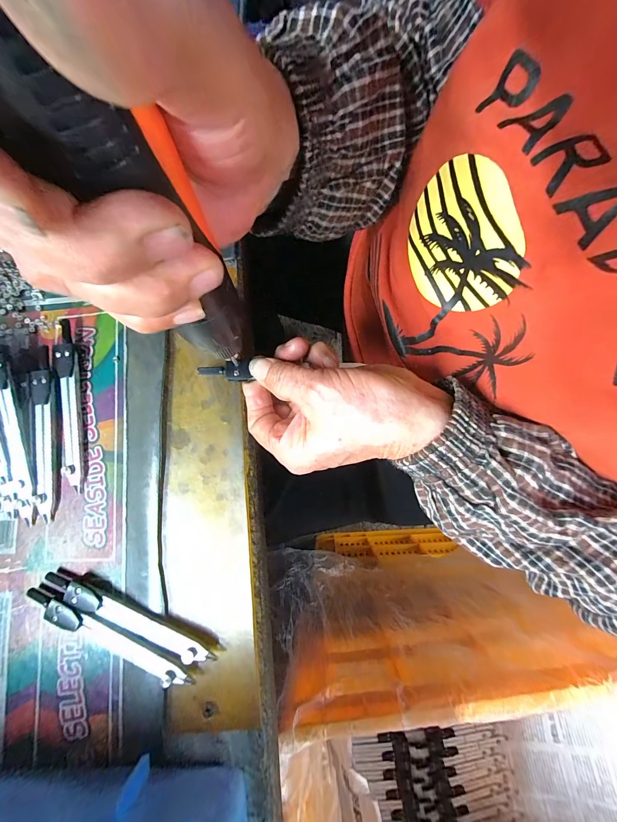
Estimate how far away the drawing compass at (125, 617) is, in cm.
18.7
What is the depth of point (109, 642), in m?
0.183
